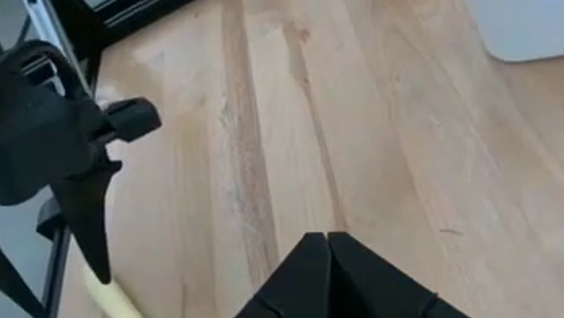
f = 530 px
nearest pick (the spot at (94, 133), the spot at (538, 85)) - The spot at (94, 133)
sensor-to-spot at (10, 286) distance - 29.2 cm
camera range to the spot at (112, 21) - 58.8 cm
lens-to-spot at (295, 159) distance - 36.9 cm
camera range to the spot at (151, 93) - 50.0 cm
viewer distance to the spot at (125, 294) - 37.2 cm
